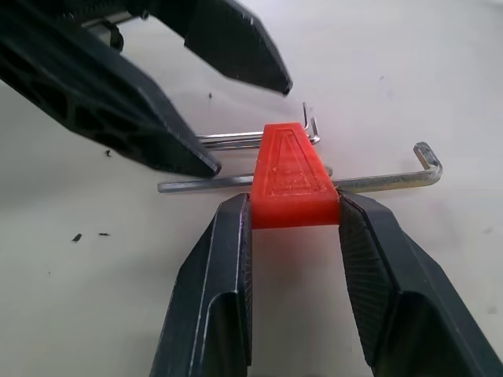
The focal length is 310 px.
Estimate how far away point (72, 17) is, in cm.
9.8
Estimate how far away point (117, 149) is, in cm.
8.6
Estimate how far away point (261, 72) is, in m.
0.131
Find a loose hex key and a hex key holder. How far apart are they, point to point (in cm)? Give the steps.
Loose hex key: pixel (384, 181), depth ≈ 12.6 cm
Hex key holder: pixel (290, 182), depth ≈ 10.0 cm
Offset across the image ≈ 4.2 cm
Depth offset = 12.6 − 10.0 = 2.6 cm
Distance = √(offset across the image² + depth offset²) = √(4.2² + 2.6²) = 4.9 cm
